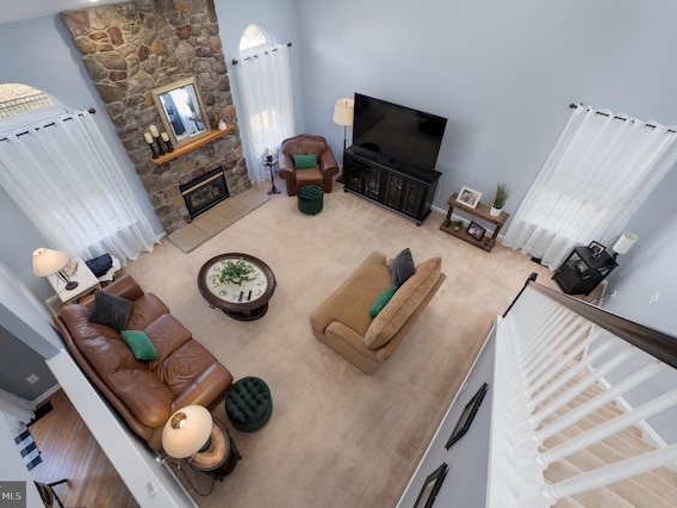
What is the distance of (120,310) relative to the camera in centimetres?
334

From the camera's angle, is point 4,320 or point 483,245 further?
point 483,245

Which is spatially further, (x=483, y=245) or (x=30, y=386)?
(x=483, y=245)

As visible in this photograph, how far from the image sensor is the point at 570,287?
438cm

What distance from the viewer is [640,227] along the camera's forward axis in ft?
13.2

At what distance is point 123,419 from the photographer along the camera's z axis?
2.74 meters

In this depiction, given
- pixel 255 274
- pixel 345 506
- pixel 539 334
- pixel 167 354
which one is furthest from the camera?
pixel 255 274

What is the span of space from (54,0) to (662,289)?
640 cm

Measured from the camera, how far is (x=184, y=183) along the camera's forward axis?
16.5 ft

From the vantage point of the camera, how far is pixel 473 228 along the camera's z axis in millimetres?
5157

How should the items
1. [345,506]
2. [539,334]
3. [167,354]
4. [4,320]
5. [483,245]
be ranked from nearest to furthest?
[539,334] < [4,320] < [345,506] < [167,354] < [483,245]

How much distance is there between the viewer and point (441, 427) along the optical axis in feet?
10.4

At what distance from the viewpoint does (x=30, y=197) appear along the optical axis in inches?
139

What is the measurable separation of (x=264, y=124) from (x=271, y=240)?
226 cm

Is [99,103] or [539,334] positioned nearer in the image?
[539,334]

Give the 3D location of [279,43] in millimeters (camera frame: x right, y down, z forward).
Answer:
(-997, -3514, 5372)

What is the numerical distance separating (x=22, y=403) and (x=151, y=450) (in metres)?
1.60

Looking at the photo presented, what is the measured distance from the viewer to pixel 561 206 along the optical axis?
4455 millimetres

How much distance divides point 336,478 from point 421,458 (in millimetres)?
826

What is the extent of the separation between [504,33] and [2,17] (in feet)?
16.7

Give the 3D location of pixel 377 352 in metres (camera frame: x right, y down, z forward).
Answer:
(0.37, 0.97, 3.22)

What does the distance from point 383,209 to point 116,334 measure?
4.29m

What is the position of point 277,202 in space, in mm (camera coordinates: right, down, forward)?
(-1129, -944, 5847)
